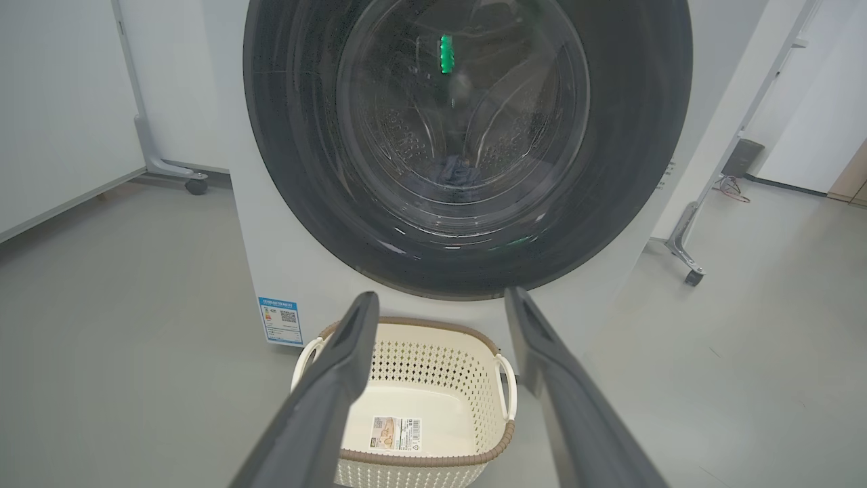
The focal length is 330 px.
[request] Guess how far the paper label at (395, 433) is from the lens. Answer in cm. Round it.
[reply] roughly 53 cm
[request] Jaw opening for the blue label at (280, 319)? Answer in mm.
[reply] roughly 62 mm
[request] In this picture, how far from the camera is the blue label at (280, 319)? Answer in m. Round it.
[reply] roughly 0.56 m
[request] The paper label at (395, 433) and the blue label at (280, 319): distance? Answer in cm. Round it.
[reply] roughly 27 cm
